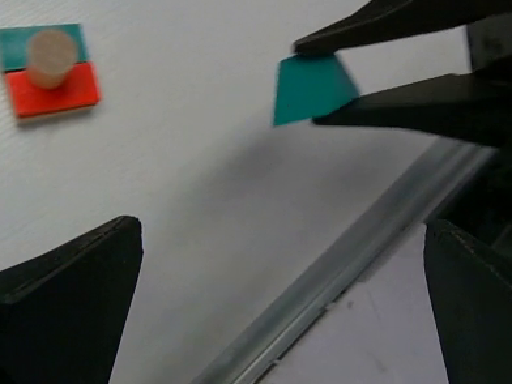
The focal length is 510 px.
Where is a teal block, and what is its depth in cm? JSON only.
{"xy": [315, 85], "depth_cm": 20.8}
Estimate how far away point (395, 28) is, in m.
0.185
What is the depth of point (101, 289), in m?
0.121
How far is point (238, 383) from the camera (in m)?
0.408
